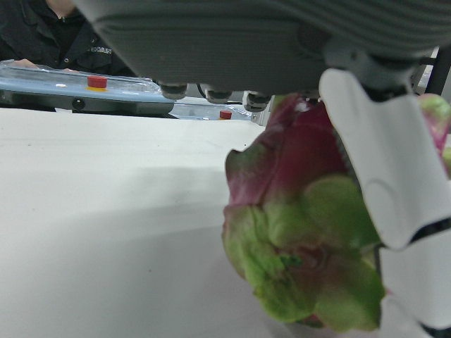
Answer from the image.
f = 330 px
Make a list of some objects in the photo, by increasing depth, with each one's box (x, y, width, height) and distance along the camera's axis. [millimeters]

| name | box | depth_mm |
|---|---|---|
| red emergency stop button | [87, 75, 20, 14] | 490 |
| red emergency stop button | [220, 110, 12, 10] | 758 |

